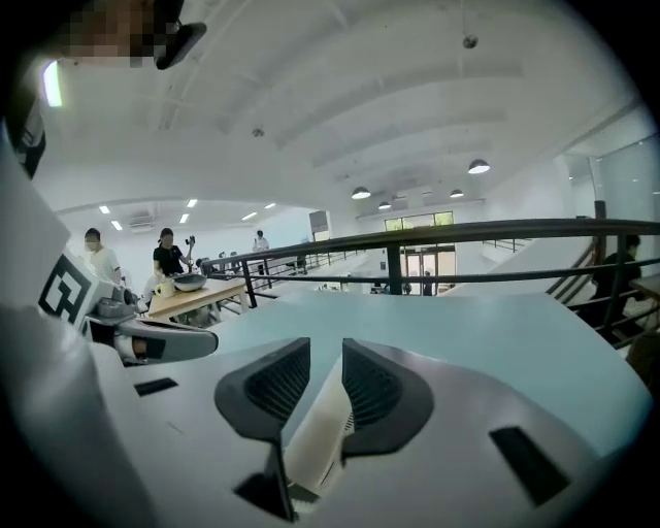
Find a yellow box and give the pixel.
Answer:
No yellow box visible.
Locate a black railing with one point.
Answer:
<432, 234>
Which one is less deep in the scene, point <321, 243> or point <221, 163>?
Answer:
Point <321, 243>.
2 metres — is the wooden desk located at <195, 298> closer than that to the camera? True or false?
Answer:
True.
